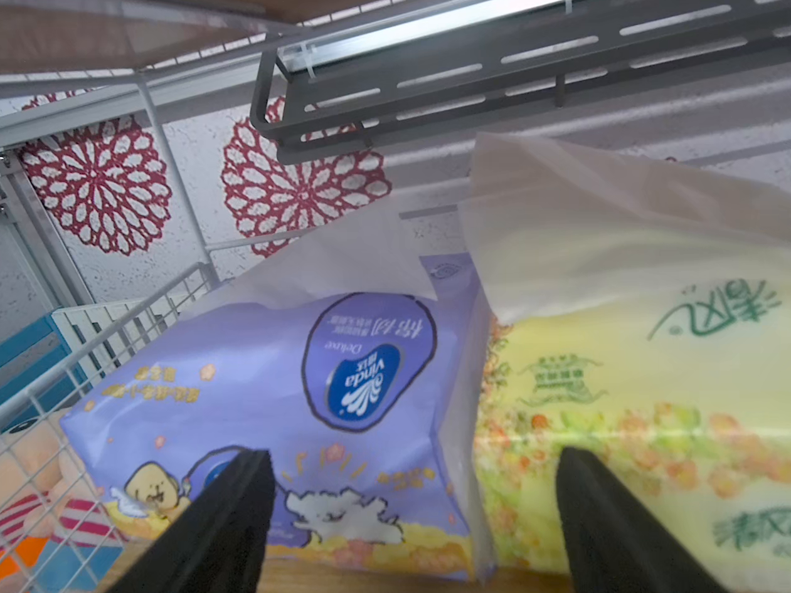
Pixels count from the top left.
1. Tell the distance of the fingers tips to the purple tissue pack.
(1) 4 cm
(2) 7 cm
(1)
